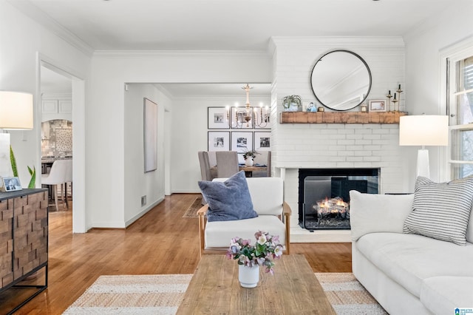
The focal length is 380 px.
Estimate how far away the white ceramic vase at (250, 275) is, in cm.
197.2
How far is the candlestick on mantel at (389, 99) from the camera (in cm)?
467.2
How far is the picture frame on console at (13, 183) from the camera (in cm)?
285.4
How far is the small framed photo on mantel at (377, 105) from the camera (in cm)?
466.4
